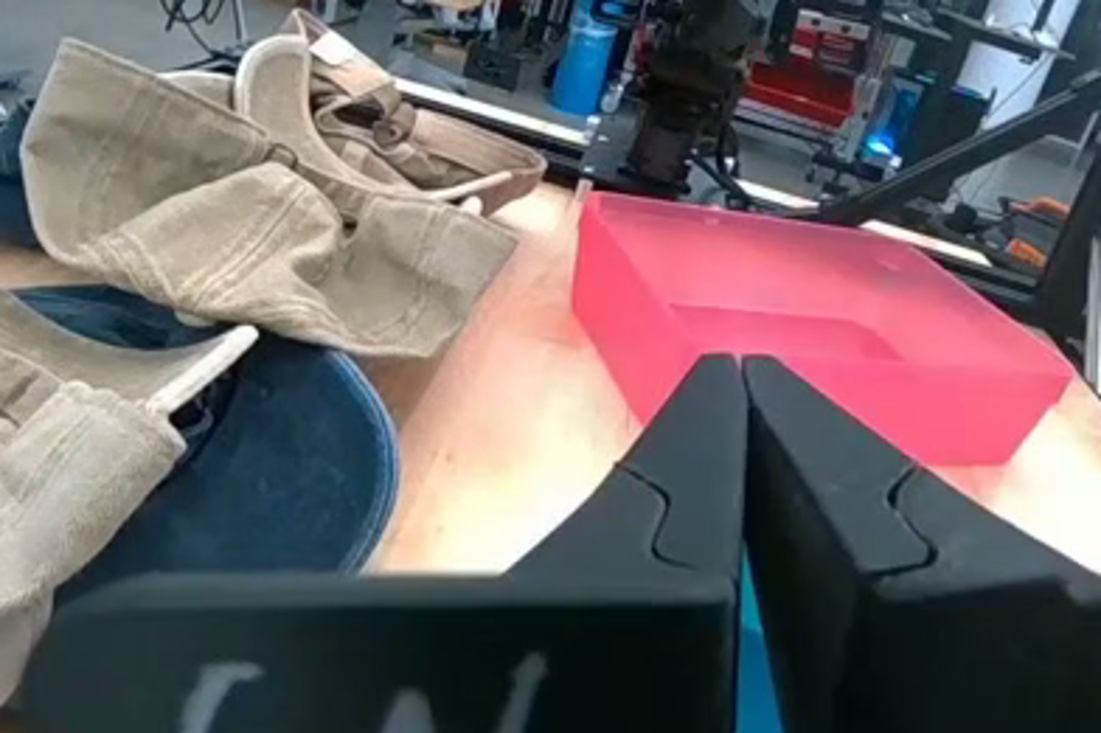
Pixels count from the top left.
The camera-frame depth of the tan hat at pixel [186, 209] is 372 millimeters.
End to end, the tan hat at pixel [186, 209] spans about 183 millimeters.
